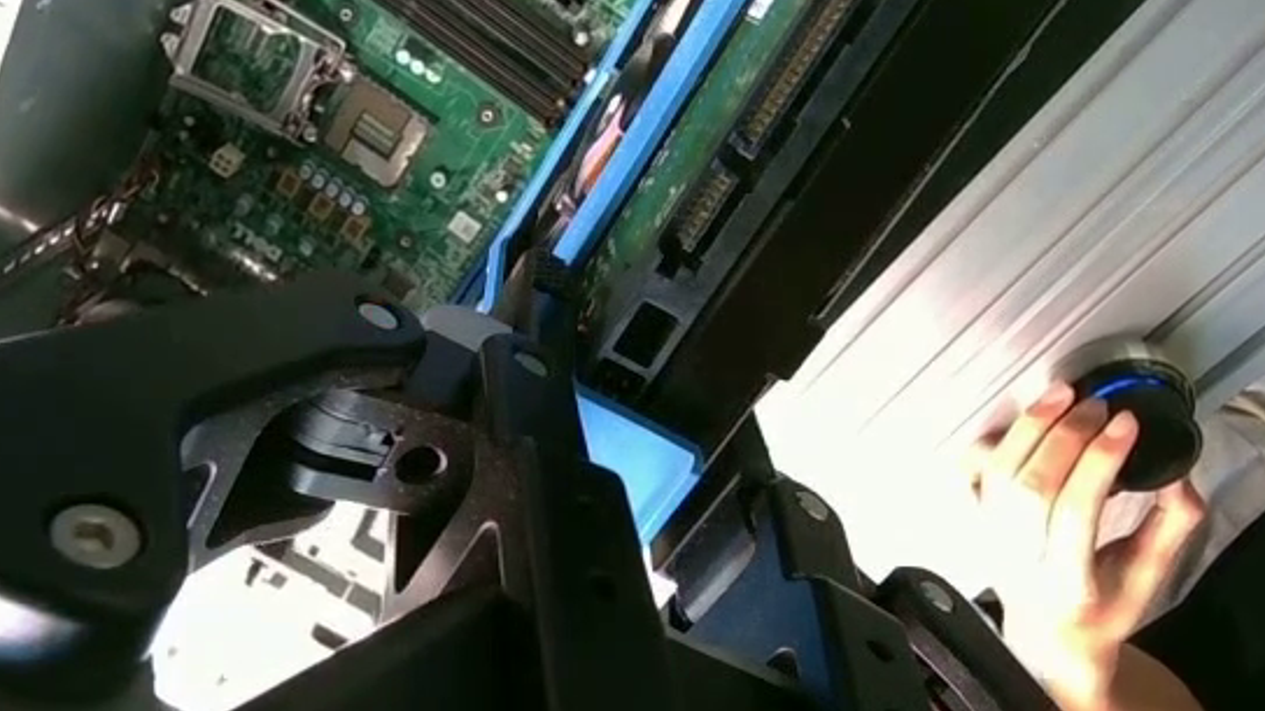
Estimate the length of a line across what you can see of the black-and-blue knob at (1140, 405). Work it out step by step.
Actual span ≈ 7.5 cm
Edge pixels: (1107, 338), (1176, 478)
Span in the image = sqrt((1176 - 1107)^2 + (478 - 338)^2) = 156 px
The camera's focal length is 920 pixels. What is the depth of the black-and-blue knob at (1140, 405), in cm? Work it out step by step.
Distance = focal length * actual span / span in the image = 920 * 7.5 / 156 = 44.2 cm
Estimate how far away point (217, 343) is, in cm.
9.3
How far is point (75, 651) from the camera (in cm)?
6.5
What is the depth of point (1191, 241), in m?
0.432
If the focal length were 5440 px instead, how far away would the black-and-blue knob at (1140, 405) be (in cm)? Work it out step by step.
Distance = focal length * actual span / span in the image = 5440 * 7.5 / 156 = 261.5 cm
